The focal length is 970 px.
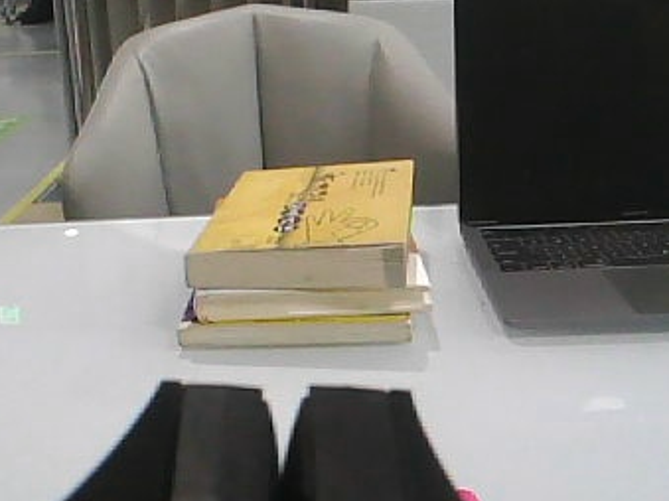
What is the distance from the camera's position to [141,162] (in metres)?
1.130

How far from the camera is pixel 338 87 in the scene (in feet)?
3.859

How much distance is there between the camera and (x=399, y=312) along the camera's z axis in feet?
2.093

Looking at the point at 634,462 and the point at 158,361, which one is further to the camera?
the point at 158,361

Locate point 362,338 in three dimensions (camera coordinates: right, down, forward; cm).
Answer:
(1.8, 5.7, 63.3)

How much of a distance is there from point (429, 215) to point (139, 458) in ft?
2.637

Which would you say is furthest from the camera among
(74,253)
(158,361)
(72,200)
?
(72,200)

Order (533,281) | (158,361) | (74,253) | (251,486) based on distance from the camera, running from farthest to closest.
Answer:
(74,253) > (533,281) > (158,361) > (251,486)

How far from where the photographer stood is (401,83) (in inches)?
45.34

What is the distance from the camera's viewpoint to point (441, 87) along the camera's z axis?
3.791 feet

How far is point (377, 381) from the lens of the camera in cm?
58.5

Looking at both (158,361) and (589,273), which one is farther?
(589,273)

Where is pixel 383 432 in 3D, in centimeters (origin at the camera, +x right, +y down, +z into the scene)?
(0.5, 2.0, 10.5)

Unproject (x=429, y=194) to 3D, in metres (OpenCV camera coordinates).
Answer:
(0.109, -0.065, 1.119)

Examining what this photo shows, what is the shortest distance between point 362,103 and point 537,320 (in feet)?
1.909

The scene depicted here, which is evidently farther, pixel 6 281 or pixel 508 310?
pixel 6 281

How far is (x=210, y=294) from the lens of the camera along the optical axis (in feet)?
2.084

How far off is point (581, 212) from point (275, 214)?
288 millimetres

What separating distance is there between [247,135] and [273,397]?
67.4 cm

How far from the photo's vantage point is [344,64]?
117.6 centimetres

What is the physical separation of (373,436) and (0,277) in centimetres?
73.7

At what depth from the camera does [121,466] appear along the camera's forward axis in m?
0.096
